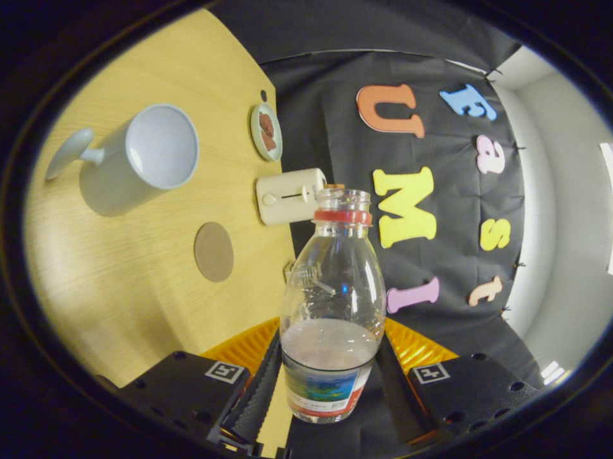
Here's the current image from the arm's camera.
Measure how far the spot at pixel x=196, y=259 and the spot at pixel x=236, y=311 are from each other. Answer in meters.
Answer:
0.139
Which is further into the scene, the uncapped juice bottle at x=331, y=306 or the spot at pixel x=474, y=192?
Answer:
spot at pixel x=474, y=192
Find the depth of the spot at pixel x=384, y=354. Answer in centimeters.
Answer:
8.7
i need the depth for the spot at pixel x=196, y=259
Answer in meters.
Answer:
0.271
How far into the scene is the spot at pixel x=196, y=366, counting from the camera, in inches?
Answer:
2.4
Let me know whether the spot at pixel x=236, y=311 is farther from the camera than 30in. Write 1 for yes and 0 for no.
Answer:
0
